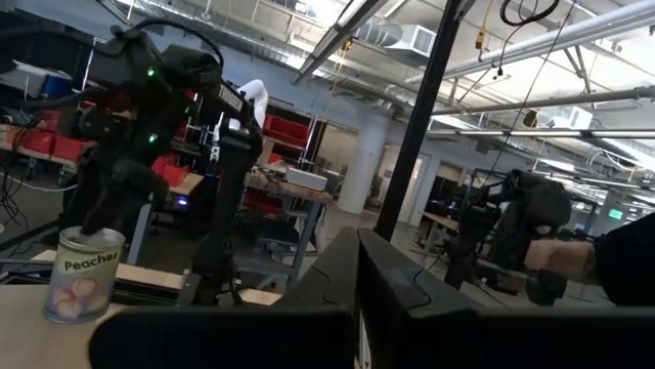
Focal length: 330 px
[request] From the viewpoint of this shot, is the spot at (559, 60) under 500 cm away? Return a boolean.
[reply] true
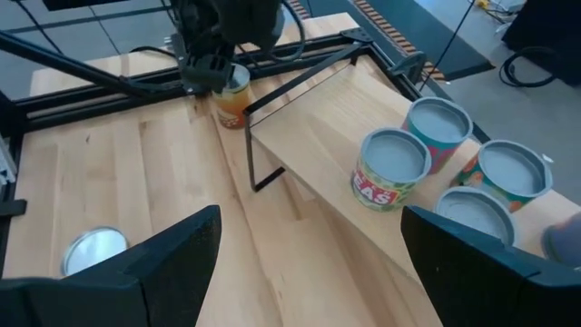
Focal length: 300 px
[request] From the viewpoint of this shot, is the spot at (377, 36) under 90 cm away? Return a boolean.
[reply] false
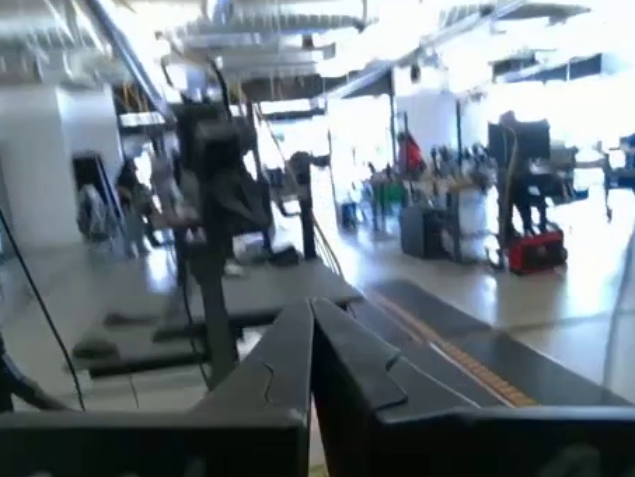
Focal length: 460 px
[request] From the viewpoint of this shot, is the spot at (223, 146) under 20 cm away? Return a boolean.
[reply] false
